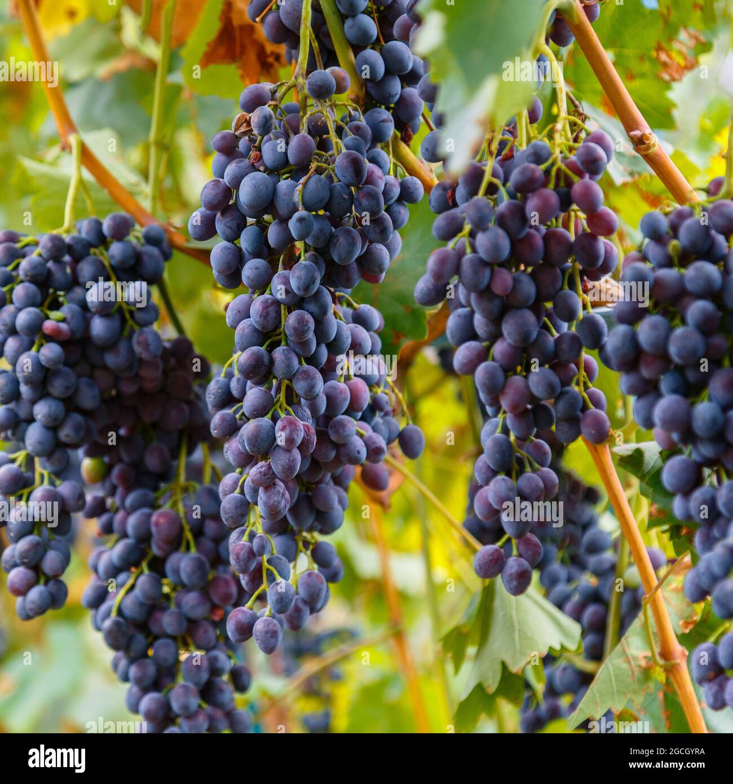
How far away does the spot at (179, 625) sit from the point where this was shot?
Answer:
0.671 metres
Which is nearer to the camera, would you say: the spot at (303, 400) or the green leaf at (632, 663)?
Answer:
the spot at (303, 400)
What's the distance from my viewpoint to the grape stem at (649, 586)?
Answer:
0.614 metres
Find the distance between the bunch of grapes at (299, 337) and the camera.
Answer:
0.551 metres
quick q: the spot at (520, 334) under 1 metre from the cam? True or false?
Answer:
true
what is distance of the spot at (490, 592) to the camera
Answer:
0.709 metres
